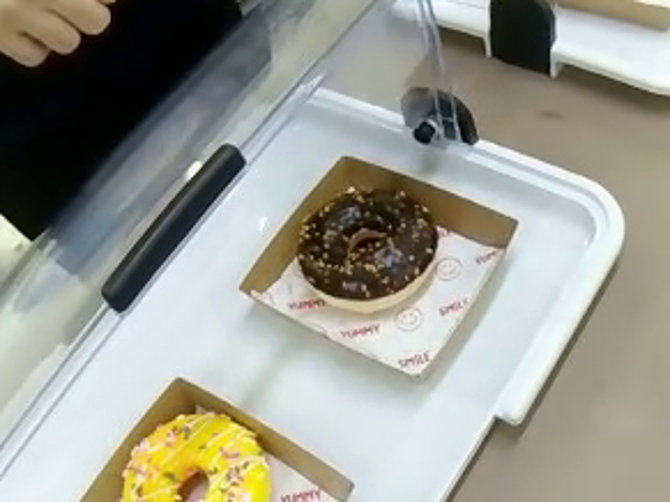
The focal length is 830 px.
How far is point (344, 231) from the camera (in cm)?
54.8
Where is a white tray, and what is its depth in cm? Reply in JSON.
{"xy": [401, 436], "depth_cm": 50.5}
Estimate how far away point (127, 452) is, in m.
0.50
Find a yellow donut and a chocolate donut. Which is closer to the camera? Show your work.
Yellow donut: at (212, 447), depth ≈ 48.4 cm
Chocolate donut: at (367, 247), depth ≈ 53.3 cm
Comparison: 48.4 < 53.3
Answer: yellow donut
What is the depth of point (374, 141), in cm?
61.9
